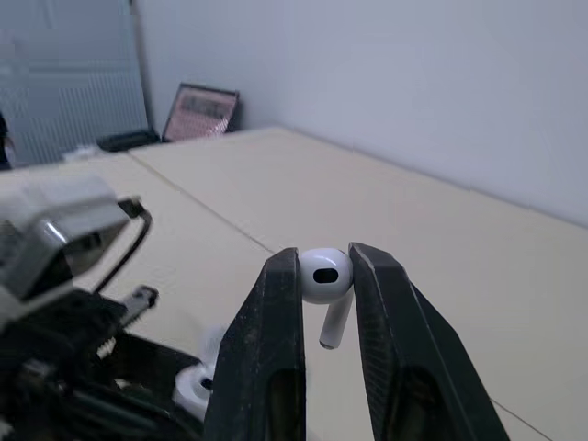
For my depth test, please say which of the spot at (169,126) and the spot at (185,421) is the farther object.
the spot at (169,126)

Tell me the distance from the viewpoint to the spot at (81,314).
approximately 15.8 centimetres

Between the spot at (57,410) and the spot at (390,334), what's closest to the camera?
the spot at (390,334)

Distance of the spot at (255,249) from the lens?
approximately 43.3 centimetres

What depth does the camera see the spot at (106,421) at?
approximately 13.5 centimetres

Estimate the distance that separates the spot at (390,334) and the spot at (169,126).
approximately 112.3 centimetres

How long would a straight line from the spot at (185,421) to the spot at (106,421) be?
approximately 3.0 centimetres

